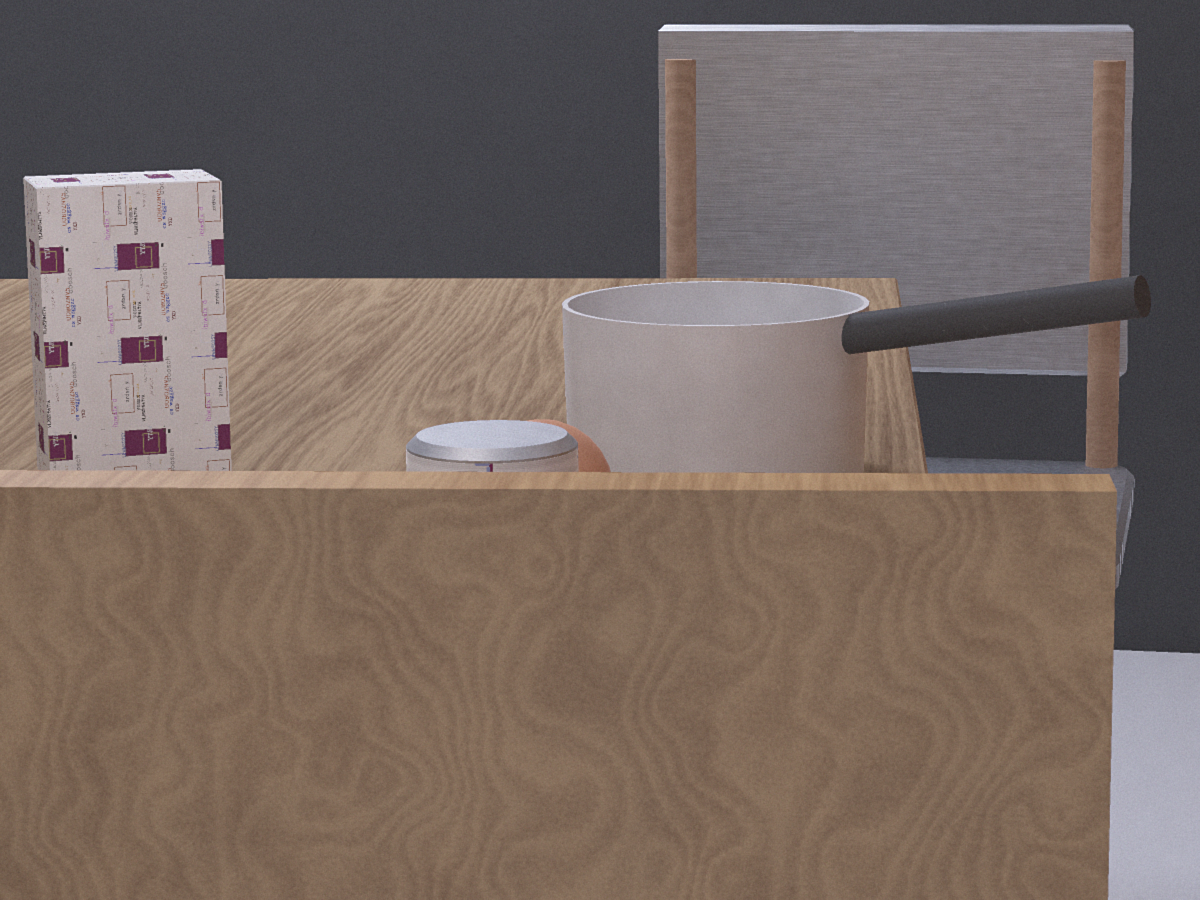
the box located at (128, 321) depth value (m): 1.64
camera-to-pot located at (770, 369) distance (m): 1.62
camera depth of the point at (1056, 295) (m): 1.58
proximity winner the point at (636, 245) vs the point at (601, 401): point at (601, 401)
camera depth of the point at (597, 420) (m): 1.65
